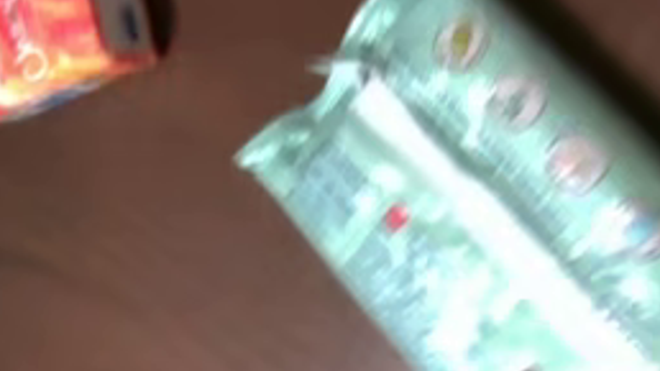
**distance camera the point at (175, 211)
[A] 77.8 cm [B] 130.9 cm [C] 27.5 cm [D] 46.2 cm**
C

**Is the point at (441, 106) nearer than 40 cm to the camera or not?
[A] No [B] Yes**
B

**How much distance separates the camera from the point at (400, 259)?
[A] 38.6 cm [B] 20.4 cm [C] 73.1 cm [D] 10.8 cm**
B

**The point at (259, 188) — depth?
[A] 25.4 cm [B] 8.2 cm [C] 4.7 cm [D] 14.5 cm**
A

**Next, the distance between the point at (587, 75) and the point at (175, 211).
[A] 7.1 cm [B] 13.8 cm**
B

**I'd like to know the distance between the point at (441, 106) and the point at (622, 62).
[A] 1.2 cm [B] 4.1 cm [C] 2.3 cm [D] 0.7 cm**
B

